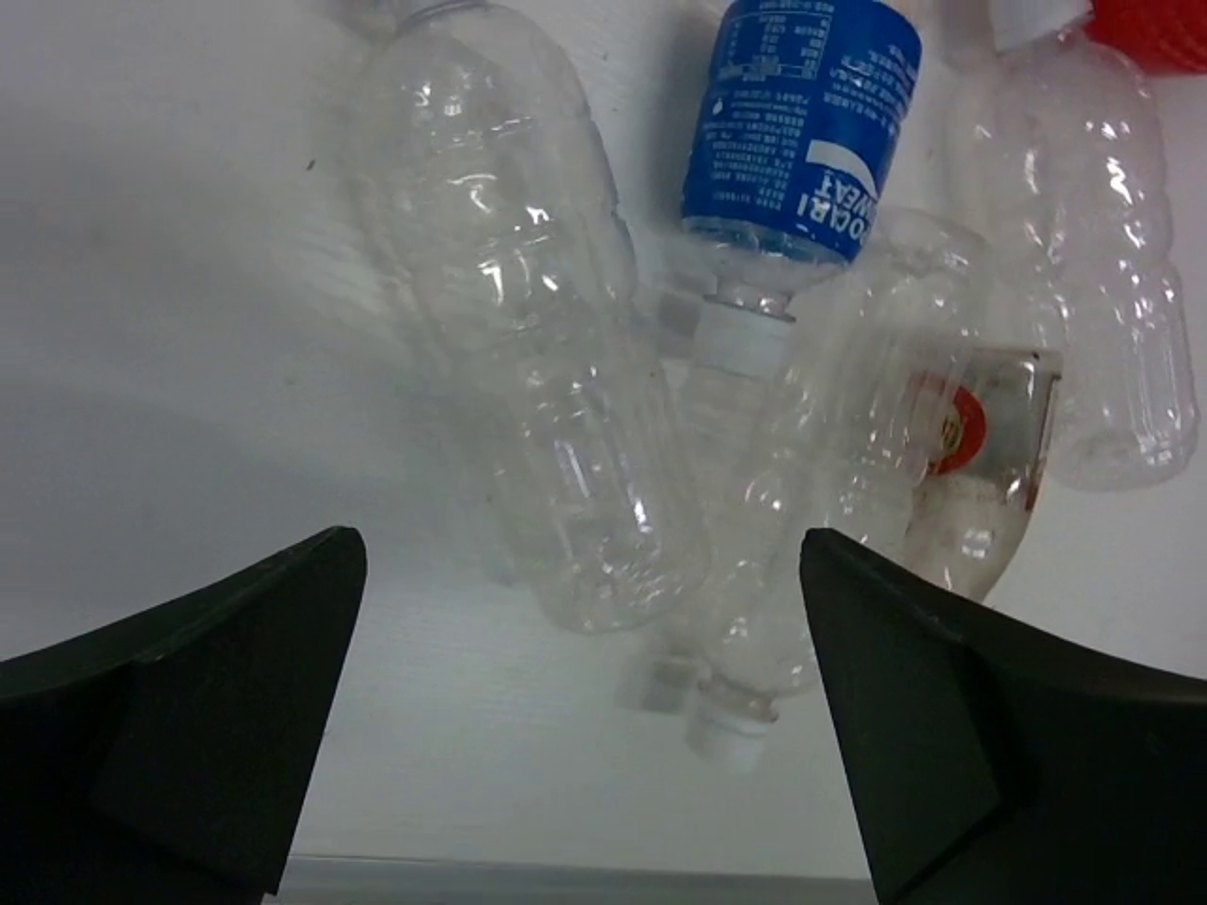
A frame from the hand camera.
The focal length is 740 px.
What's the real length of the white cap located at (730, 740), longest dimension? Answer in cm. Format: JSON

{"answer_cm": 2.9}

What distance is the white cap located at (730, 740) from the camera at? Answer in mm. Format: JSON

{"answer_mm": 267}

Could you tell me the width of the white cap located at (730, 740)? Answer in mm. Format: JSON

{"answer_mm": 20}

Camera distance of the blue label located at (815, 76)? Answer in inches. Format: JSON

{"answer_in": 8.2}

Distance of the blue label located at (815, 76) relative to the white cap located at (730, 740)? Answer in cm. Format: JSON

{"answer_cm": 22.0}

